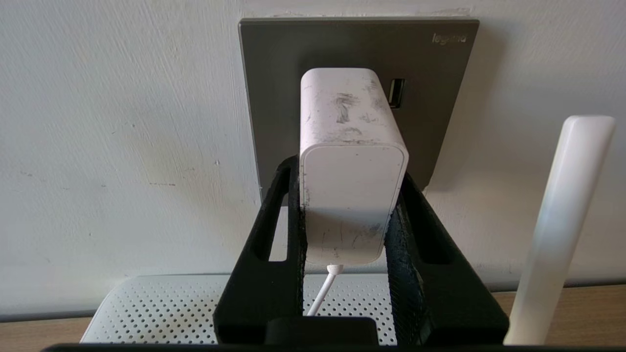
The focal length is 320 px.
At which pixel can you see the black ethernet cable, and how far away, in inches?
I don't see the black ethernet cable anywhere in the frame.

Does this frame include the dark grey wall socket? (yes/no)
Yes.

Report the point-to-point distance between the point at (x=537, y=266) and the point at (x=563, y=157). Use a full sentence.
The distance separating the point at (x=537, y=266) and the point at (x=563, y=157) is roughly 1.5 inches.

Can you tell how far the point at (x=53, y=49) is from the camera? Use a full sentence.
The camera is separated from the point at (x=53, y=49) by 4.7 inches.

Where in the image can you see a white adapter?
(x=353, y=195)

